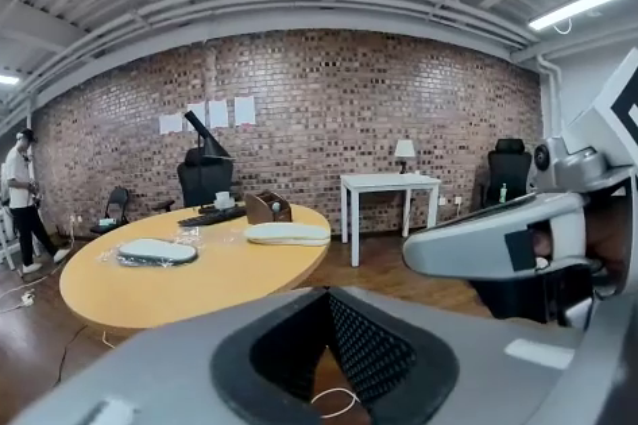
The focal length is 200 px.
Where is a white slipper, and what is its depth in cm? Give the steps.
Pixel: (287, 235)
Edges: (244, 232), (329, 235)
Apparent size = sqrt((329 - 244)^2 + (235 - 232)^2) = 85 px
Real size ≈ 27.0 cm
Depth = focal length * real size / apparent size = 200 * 27.0 / 85 = 63.5 cm
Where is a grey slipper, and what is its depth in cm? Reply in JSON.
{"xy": [159, 251], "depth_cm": 46.9}
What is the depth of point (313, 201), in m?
2.22
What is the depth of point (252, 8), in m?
1.64
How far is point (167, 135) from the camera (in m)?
1.95
